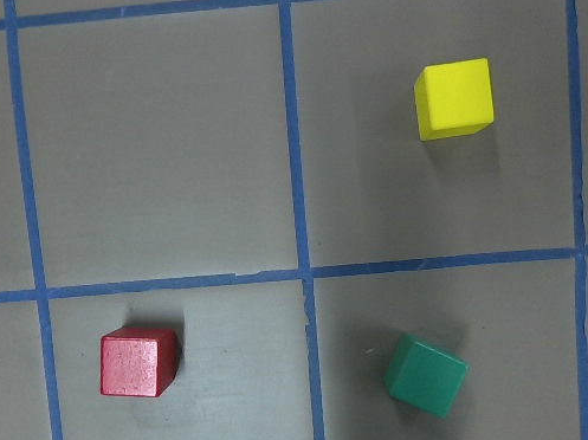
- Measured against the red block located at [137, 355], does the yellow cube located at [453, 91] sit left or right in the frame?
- right
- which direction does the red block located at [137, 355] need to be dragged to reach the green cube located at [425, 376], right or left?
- right
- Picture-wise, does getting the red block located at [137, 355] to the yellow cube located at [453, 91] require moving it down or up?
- up
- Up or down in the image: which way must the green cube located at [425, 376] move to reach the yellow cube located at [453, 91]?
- up
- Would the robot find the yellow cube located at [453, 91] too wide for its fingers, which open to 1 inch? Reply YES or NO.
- YES
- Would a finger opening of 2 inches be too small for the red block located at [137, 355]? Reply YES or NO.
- YES
